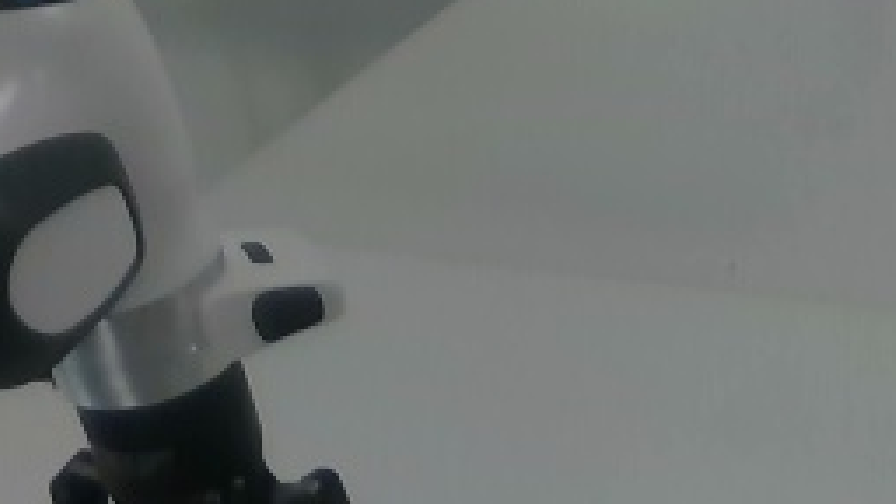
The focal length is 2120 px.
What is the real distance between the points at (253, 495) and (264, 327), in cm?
8.4
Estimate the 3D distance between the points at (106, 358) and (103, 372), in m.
0.008
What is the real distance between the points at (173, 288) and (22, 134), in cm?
10.6
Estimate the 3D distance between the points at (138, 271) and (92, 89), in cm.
8.2
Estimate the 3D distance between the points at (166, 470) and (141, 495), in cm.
1.9
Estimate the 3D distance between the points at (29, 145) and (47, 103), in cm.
2.0
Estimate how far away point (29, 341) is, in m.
0.800
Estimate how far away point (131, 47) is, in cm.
85.1
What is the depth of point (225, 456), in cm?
94.6
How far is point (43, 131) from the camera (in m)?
0.815
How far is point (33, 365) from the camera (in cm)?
81.3
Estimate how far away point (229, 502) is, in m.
0.967
